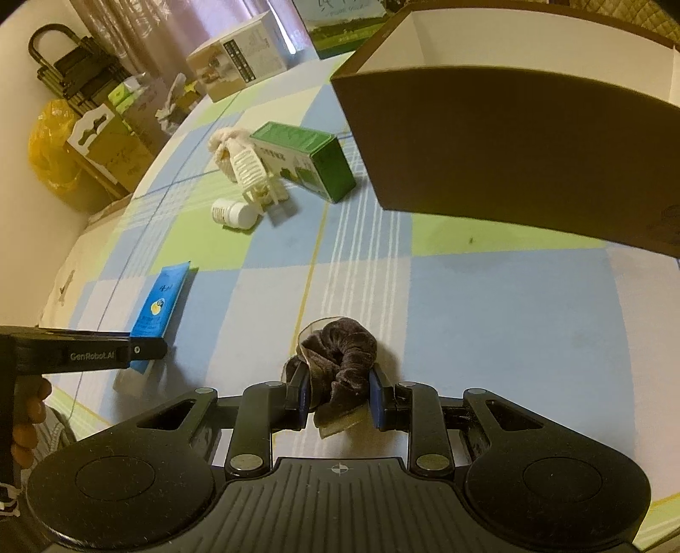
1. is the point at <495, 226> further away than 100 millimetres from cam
Yep
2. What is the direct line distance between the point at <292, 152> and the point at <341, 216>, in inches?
roughly 2.7 inches
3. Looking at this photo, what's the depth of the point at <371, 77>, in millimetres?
Estimated at 145 millimetres.
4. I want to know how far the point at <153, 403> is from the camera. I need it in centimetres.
Looks like 23.1 centimetres.
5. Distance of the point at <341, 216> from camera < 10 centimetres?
Nope
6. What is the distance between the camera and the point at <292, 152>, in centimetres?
Somewhere near 24.7 centimetres.
